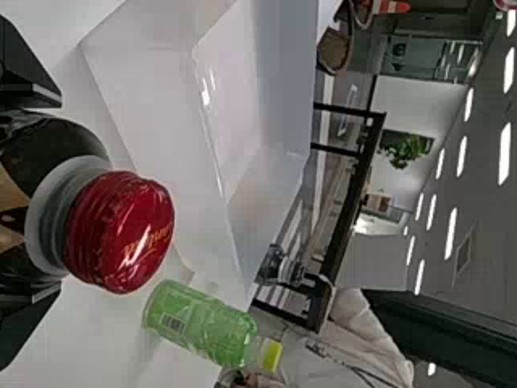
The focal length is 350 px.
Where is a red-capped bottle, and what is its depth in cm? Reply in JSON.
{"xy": [50, 194], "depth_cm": 11.7}
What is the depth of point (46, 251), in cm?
12.0
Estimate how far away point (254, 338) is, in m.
0.366
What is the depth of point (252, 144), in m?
0.559
